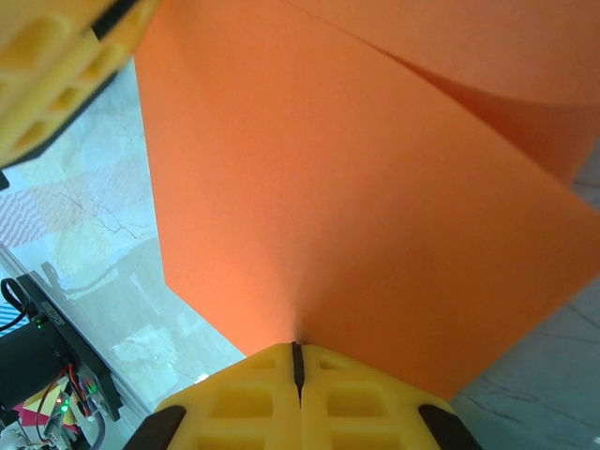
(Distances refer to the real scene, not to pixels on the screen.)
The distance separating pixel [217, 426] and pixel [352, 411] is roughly 0.03 m.
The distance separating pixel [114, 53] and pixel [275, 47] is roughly 0.04 m.
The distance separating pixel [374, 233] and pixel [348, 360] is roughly 0.03 m.
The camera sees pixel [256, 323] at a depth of 0.10 m.
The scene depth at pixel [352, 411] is 0.07 m.
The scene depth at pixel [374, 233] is 0.06 m.
